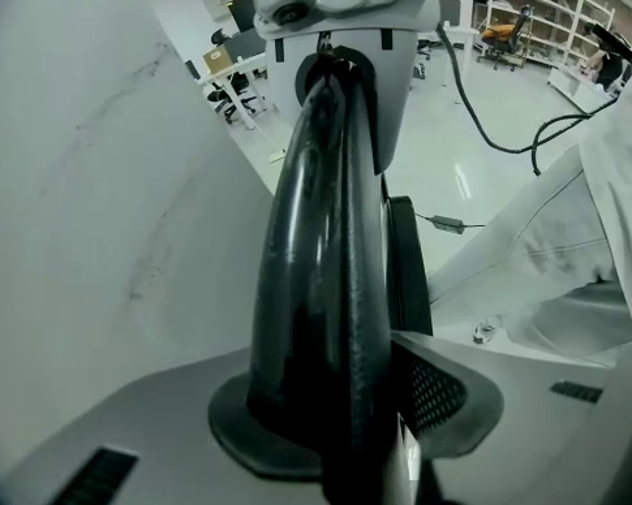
Between point (287, 81) and point (446, 126), the one lying at greater depth is point (446, 126).
Point (454, 182) sits 1.07 m from the camera.
In camera coordinates, point (412, 61) has a depth of 0.07 m.
From where the picture was taken, point (482, 186) is about 0.99 m away.
The z-distance from the camera to point (289, 74) is 0.10 m.
The camera's distance to point (477, 73) comes out to 1.39 m.
